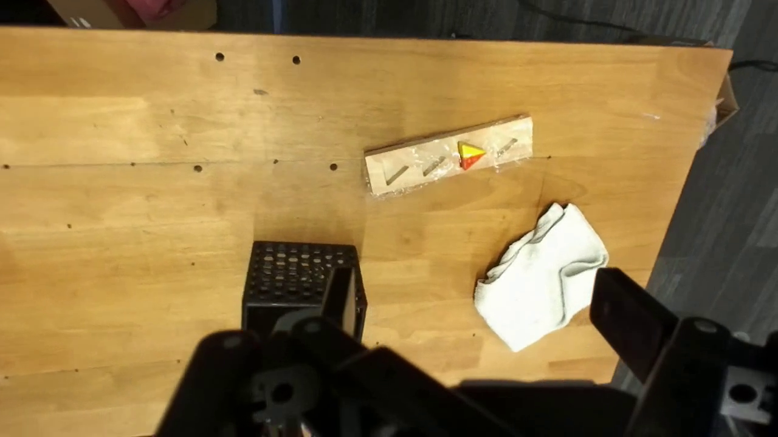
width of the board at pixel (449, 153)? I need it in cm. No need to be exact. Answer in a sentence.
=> The breadth of the board at pixel (449, 153) is about 5 cm.
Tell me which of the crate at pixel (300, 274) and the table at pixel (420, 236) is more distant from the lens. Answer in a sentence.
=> Checking the crate at pixel (300, 274) against the table at pixel (420, 236), the farther from the camera turns out to be the table.
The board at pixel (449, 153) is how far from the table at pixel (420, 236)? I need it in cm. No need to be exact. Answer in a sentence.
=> The distance separating the table at pixel (420, 236) and the board at pixel (449, 153) is roughly 13 cm.
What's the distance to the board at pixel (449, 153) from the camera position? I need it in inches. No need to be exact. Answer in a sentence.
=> The camera sees the board at pixel (449, 153) at a depth of 22 in.
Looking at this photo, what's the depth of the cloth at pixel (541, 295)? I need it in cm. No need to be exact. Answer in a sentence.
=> Relative to the camera, the cloth at pixel (541, 295) sits at a depth of 69 cm.
